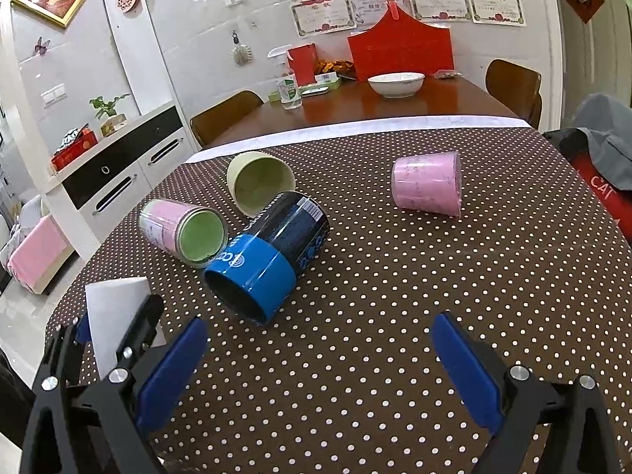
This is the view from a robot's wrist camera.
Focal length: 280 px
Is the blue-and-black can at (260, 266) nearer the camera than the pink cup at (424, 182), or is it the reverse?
The blue-and-black can.

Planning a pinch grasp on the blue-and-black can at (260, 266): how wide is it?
Roughly 5.7 centimeters.

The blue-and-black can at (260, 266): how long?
Roughly 12.2 centimeters.

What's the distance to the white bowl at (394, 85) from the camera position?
Roughly 66.5 centimeters.

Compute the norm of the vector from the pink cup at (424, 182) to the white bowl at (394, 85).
Roughly 55.1 centimeters.

